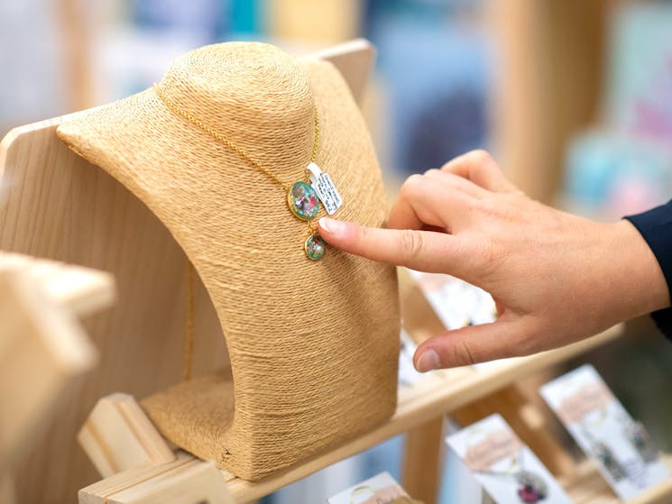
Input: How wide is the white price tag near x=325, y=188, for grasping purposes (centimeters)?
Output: 1.0 centimeters.
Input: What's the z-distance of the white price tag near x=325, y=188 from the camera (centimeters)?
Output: 77.0 centimeters.
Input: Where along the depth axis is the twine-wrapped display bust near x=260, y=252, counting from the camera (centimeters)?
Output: 73.1 centimeters.
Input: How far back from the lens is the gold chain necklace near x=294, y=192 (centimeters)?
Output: 75.1 centimeters.
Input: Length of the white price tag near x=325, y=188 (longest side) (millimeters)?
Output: 29 millimeters.
